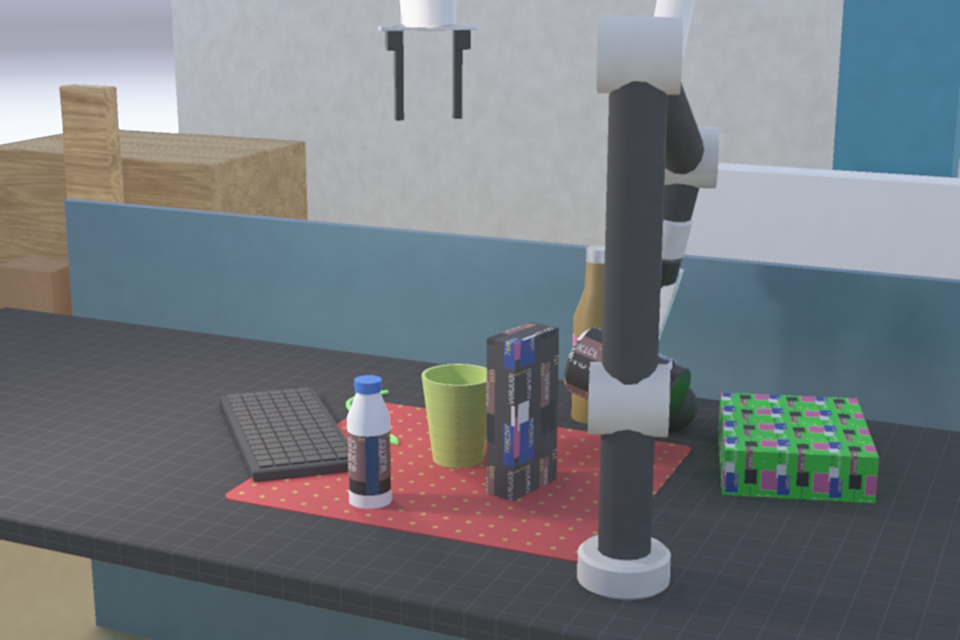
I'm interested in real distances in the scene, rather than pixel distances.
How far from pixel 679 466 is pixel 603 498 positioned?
0.37m

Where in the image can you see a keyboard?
(285,434)

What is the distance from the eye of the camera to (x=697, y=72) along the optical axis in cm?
520.4

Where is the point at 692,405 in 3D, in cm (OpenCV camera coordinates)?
(27.3, 11.0, 182.1)

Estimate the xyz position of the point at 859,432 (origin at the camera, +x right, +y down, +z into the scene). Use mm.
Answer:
(449, 133, 1677)

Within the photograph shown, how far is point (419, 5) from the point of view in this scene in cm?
188.1

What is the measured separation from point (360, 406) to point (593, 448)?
13.89 inches

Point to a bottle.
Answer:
[369, 446]

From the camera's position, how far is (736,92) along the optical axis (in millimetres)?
5126

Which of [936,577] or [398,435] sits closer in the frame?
[936,577]

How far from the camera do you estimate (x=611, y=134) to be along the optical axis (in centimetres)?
129.8

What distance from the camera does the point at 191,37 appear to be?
679.4 centimetres

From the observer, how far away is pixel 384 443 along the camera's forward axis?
5.182 ft

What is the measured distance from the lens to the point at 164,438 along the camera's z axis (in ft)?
5.96

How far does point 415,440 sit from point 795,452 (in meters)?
0.48

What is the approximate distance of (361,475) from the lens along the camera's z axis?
5.190ft

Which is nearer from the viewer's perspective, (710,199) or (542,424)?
(542,424)

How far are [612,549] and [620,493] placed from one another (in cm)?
6.0

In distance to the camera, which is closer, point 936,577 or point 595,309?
point 936,577
